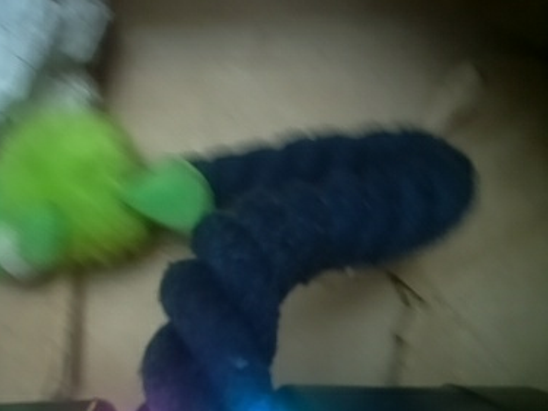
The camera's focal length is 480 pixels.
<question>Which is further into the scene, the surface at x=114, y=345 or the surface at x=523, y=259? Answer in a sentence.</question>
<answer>Measured from the camera, the farther of the surface at x=114, y=345 and the surface at x=523, y=259 is the surface at x=523, y=259.</answer>
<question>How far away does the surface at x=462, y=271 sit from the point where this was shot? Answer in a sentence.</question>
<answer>Measured from the camera, the surface at x=462, y=271 is 6.3 inches away.</answer>
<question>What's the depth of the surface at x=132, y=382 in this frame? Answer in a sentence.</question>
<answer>Measured from the camera, the surface at x=132, y=382 is 5.4 inches away.</answer>
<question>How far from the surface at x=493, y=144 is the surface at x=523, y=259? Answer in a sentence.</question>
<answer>The Euclidean distance from the surface at x=523, y=259 to the surface at x=493, y=144 measures 1.5 inches.</answer>
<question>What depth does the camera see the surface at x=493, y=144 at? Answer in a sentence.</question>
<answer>In camera coordinates, the surface at x=493, y=144 has a depth of 6.7 inches.</answer>
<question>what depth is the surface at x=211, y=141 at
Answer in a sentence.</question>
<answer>From the lens, the surface at x=211, y=141 is about 6.2 inches away.</answer>
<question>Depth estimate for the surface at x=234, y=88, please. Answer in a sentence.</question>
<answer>From the lens, the surface at x=234, y=88 is about 6.4 inches away.</answer>
